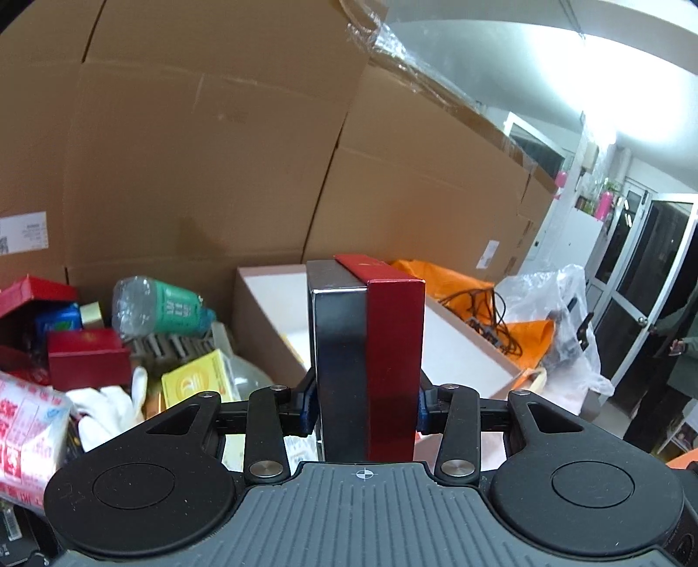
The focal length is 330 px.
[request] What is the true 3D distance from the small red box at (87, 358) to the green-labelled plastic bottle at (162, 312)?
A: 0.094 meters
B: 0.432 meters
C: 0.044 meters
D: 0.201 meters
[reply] A
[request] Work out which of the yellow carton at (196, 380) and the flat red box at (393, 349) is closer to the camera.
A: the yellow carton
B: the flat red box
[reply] B
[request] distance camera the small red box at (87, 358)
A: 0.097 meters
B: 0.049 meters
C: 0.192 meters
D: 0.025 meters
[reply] C
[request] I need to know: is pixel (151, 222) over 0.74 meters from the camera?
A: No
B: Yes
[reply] A
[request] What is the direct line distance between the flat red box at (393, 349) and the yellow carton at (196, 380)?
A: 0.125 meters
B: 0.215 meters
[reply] B
